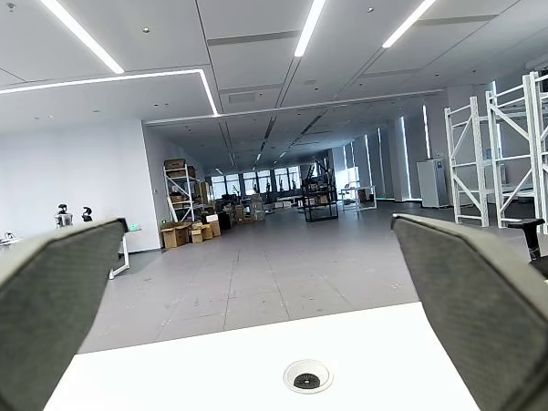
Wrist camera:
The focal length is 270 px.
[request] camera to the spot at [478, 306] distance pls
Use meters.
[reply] ~0.054 meters
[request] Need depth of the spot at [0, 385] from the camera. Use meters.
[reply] ~0.045 meters
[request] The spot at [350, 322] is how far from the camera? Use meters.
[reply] ~0.428 meters
